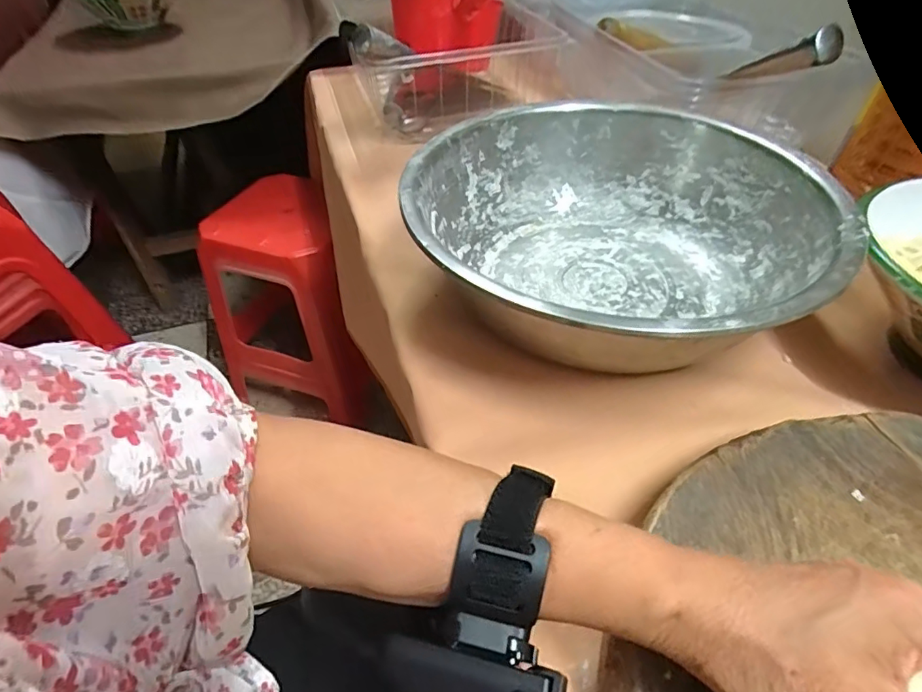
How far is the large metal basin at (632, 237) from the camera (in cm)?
44.0
